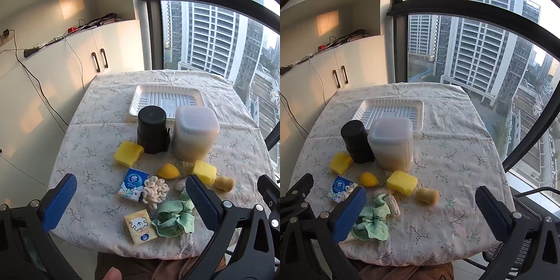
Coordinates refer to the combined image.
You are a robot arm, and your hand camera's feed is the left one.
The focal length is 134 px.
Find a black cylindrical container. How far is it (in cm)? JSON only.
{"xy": [151, 129], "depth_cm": 30.5}
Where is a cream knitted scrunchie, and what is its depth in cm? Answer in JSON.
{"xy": [154, 192], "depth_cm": 27.7}
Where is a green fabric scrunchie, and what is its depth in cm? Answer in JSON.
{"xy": [172, 219], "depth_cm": 23.1}
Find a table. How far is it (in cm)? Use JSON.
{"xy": [239, 134], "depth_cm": 37.0}
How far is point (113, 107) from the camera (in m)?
0.516
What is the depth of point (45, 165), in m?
0.722
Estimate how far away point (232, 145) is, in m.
0.349
